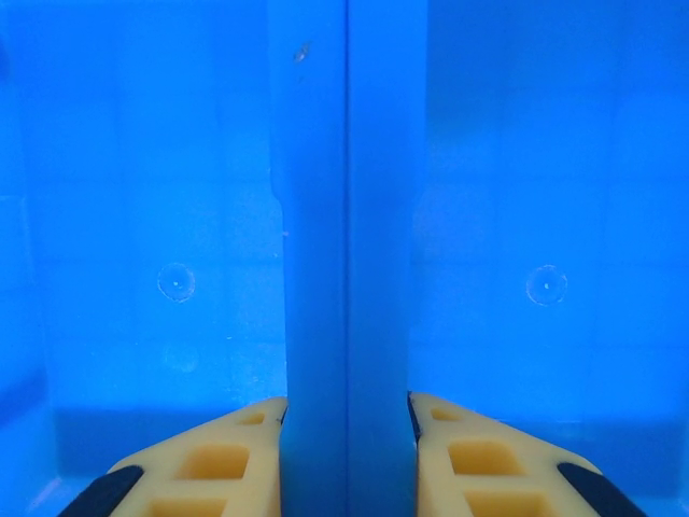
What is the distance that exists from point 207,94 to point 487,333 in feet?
0.431

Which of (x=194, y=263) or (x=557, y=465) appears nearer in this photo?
(x=557, y=465)

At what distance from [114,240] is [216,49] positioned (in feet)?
0.255

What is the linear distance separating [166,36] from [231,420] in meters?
0.132

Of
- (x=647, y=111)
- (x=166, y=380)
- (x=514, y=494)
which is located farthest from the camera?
(x=166, y=380)

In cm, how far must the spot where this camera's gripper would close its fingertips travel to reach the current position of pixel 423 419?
2.6

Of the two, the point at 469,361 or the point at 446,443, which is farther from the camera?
the point at 469,361

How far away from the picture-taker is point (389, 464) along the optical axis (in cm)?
6.1

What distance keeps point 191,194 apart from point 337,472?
0.385 ft

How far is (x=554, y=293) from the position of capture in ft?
0.498

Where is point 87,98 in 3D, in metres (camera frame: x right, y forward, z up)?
(-0.089, 0.148, 0.057)

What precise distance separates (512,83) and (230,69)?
96 millimetres

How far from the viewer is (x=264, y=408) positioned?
0.256ft

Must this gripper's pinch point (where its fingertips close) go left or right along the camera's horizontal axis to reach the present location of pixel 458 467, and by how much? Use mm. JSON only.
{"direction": "right", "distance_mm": 17}

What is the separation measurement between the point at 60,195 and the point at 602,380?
211mm

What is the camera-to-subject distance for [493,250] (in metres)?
0.150

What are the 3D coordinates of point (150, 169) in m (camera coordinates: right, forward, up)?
(-0.068, 0.151, 0.032)

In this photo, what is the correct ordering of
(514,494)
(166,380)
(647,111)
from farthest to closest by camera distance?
(166,380) > (647,111) > (514,494)

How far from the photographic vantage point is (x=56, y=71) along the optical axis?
0.146 m

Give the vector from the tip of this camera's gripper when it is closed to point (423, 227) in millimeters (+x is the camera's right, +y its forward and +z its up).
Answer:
(28, 56, 46)

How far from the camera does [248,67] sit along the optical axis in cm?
14.4

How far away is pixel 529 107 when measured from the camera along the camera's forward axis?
0.142 meters

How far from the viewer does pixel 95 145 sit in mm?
151

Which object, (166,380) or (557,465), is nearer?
(557,465)

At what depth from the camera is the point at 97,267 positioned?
0.516 ft

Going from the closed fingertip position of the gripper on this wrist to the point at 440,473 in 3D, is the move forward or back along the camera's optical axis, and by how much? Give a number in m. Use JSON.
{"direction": "back", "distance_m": 0.034}

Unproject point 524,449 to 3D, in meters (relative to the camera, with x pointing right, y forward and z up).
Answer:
(0.029, 0.065, -0.029)
